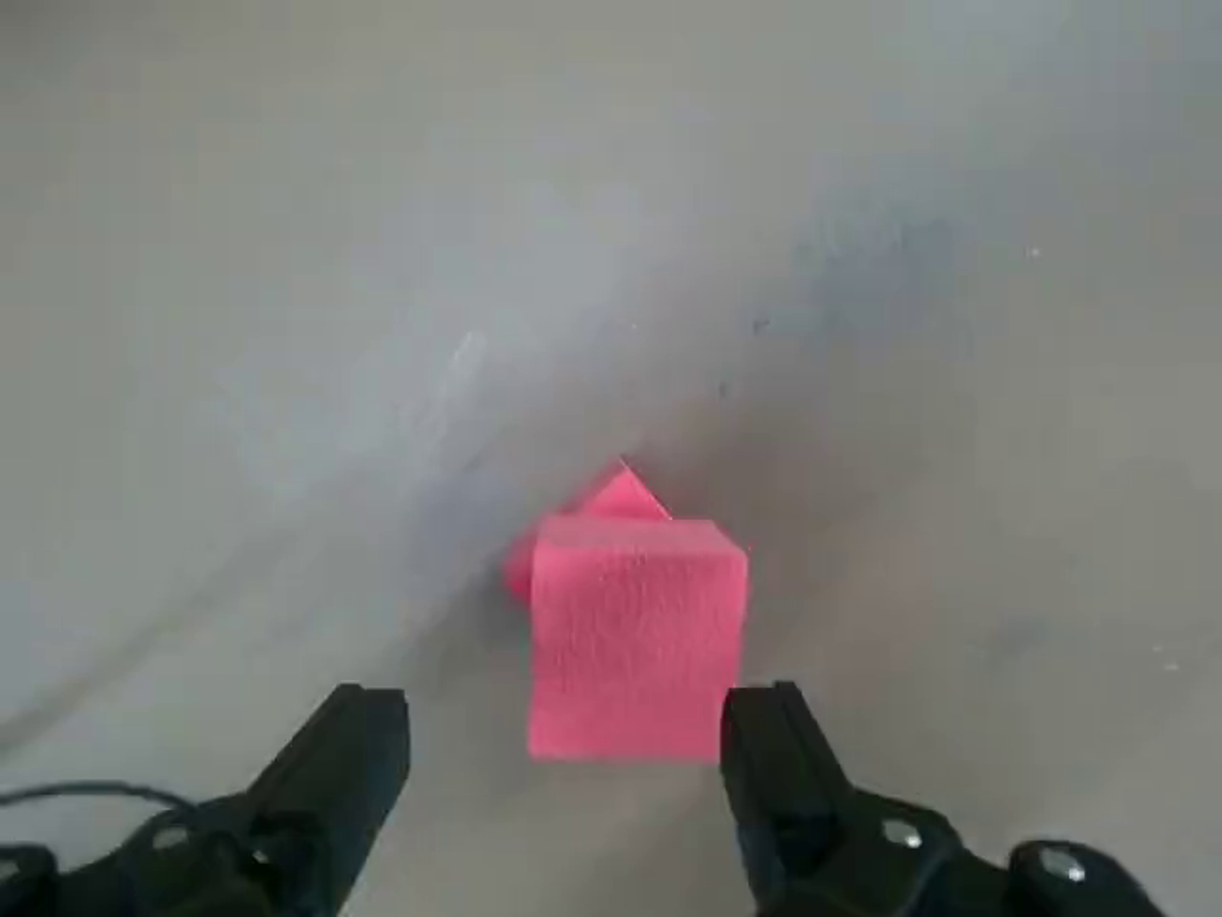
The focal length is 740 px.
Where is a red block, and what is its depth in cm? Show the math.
Position in the image: (638, 602)
Opposite edges: (532, 636), (739, 639)
Size in the image = √((739 − 532)² + (639 − 636)²) = 207 px
Physical size ≈ 5.8 cm
Depth = focal length × physical size / size in the image = 740 × 5.8 / 207 = 20.7 cm
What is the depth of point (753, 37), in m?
0.312
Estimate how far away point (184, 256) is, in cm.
30.3
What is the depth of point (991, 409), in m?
0.333
